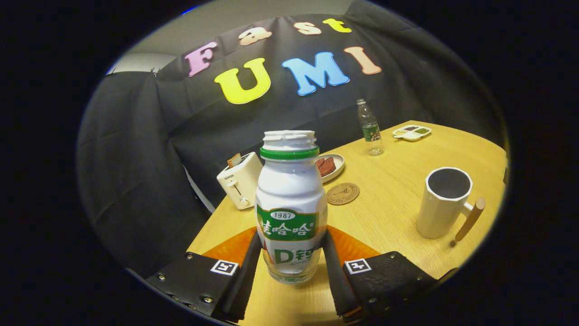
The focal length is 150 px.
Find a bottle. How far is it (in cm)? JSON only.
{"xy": [290, 203], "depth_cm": 8.8}
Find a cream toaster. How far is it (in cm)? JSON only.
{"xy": [239, 183], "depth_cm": 42.8}
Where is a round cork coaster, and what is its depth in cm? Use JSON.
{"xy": [342, 193], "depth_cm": 32.9}
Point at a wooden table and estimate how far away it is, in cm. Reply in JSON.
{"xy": [393, 203], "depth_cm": 22.4}
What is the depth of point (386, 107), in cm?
70.6
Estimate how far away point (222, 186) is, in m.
0.431
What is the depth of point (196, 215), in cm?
69.7
